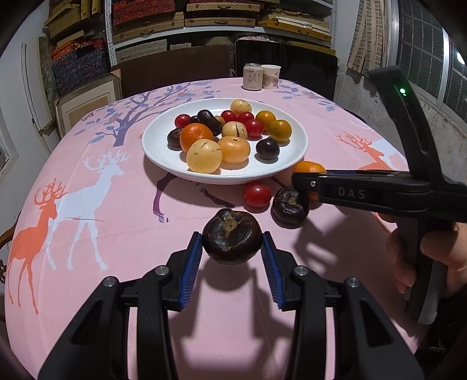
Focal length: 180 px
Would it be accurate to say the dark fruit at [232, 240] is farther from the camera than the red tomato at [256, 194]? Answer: No
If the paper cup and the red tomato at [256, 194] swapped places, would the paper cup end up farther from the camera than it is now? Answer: No
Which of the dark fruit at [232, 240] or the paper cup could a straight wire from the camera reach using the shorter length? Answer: The dark fruit
